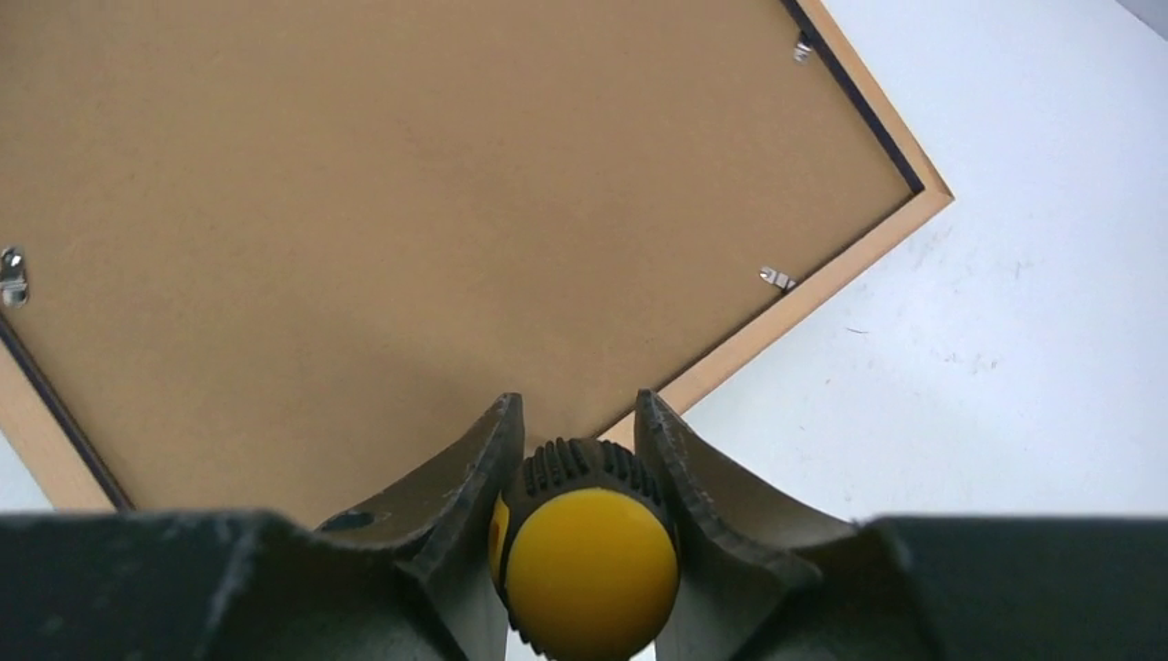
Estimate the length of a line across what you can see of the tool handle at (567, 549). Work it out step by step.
Actual size: about 2.9 cm
Opposite edges: (489, 549), (676, 549)
Apparent size = 676 - 489 = 187 px
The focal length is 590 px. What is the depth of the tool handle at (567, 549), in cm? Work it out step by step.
Distance = focal length * actual size / apparent size = 590 * 2.9 / 187 = 9.1 cm
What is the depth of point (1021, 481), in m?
0.335
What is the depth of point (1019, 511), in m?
0.331
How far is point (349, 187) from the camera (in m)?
0.267
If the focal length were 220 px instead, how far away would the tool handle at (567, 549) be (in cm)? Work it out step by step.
Distance = focal length * actual size / apparent size = 220 * 2.9 / 187 = 3.4 cm
